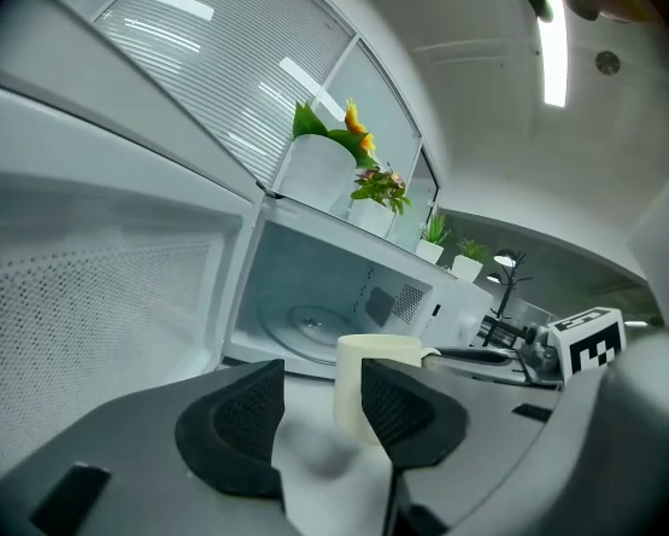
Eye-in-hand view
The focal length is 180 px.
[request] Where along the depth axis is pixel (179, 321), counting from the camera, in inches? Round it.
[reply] It's 4in away.
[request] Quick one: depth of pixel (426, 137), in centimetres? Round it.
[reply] Roughly 152cm.
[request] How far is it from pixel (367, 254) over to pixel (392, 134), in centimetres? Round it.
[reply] That's roughly 145cm.
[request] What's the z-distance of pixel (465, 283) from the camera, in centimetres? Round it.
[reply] The camera is 28cm from pixel (465, 283).
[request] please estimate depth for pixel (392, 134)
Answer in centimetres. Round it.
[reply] I'd estimate 120cm.
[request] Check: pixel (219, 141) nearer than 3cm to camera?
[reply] no
